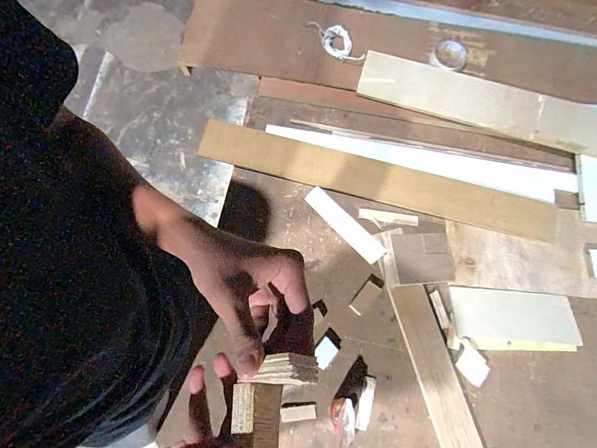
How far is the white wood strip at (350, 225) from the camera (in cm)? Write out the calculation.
Edge pixels: (309, 191), (380, 258)
Actual size ≈ 20.7 cm
Apparent size = √((380 - 309)² + (258 - 191)²) = 98 px
Focal length ≈ 320 px
Distance = focal length × actual size / apparent size = 320 × 20.7 / 98 = 67.6 cm
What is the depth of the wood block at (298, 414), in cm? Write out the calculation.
Edge pixels: (280, 415), (316, 411)
Actual size ≈ 6.6 cm
Apparent size = √((316 - 280)² + (415 - 411)²) = 36 px
Distance = focal length × actual size / apparent size = 320 × 6.6 / 36 = 58.7 cm
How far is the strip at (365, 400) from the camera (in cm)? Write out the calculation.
Edge pixels: (370, 375), (360, 431)
Actual size ≈ 10.5 cm
Apparent size = √((370 - 360)² + (431 - 375)²) = 57 px
Distance = focal length × actual size / apparent size = 320 × 10.5 / 57 = 58.9 cm
